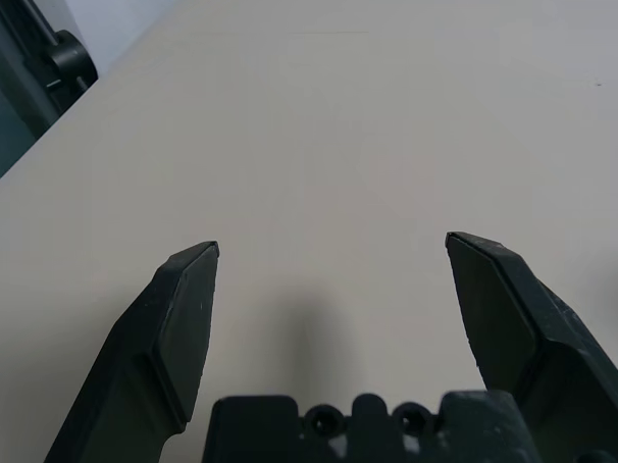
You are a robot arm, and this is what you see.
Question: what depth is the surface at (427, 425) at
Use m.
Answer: 0.060 metres

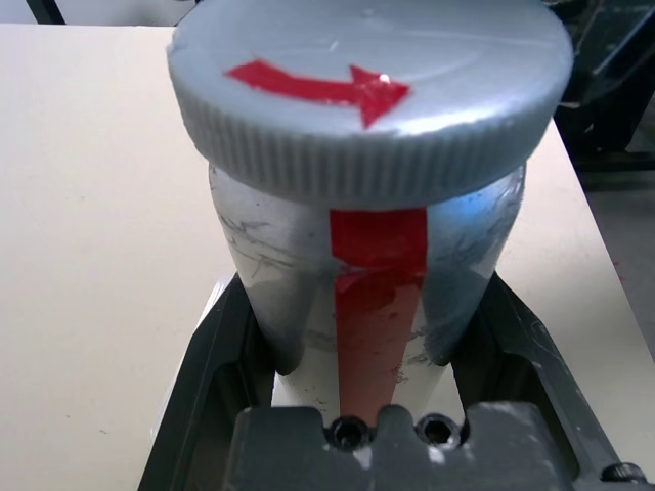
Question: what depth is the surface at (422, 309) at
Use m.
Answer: 0.069 metres

